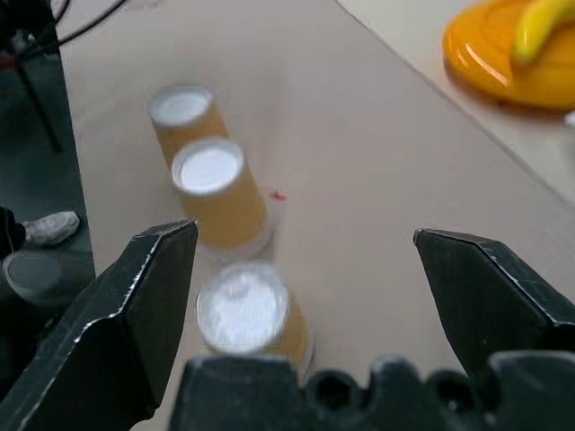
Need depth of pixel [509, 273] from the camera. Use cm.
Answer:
I'd estimate 6.6 cm.
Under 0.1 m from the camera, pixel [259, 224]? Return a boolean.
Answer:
false
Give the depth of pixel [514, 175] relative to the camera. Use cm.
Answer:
Somewhere near 32.2 cm.
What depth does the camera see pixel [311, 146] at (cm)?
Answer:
Roughly 36.4 cm.
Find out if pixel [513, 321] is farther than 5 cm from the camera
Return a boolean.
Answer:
true
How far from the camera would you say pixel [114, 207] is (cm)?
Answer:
33.6 cm or so.
